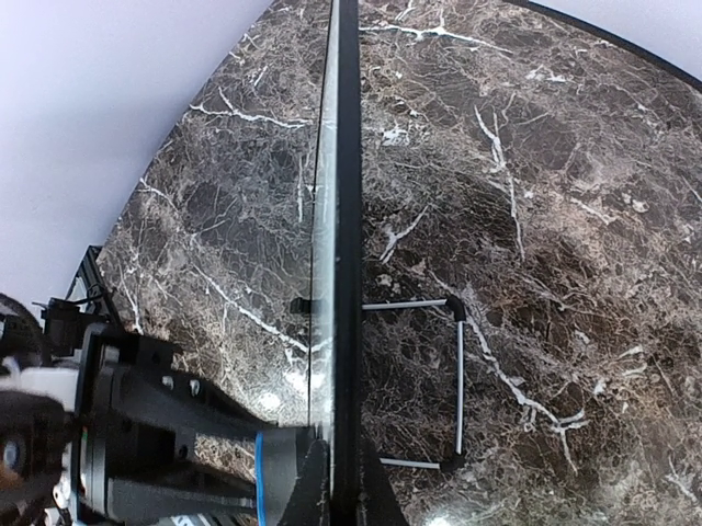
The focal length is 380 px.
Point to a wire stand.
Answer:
[459, 373]

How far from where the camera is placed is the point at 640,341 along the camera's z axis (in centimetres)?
24.3

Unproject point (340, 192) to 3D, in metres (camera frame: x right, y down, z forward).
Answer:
(0.000, -0.015, 0.079)

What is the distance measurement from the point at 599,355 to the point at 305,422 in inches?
11.33

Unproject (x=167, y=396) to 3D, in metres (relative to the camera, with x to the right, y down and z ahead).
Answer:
(-0.071, 0.054, 0.136)

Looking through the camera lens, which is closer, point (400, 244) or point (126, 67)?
point (400, 244)

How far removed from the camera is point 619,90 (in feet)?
0.932

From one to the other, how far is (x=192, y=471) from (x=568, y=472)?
0.956 feet

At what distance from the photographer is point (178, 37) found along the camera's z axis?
53.6 centimetres

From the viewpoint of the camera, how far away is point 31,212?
0.522 meters

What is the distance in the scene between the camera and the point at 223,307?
0.447 meters

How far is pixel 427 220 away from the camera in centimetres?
35.5

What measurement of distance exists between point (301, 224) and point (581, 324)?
306mm

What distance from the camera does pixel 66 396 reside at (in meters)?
0.138

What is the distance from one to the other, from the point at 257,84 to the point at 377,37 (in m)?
0.196

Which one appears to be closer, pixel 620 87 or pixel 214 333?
pixel 620 87

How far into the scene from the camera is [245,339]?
16.61 inches

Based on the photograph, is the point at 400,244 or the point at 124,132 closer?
the point at 400,244
